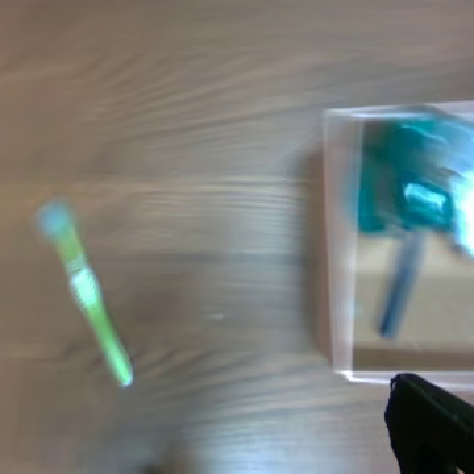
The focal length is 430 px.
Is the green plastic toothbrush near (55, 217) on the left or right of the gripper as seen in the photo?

left

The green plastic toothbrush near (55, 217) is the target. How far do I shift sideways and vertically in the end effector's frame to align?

left: 126 millimetres and down: 99 millimetres

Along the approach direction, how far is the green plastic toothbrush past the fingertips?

323 millimetres

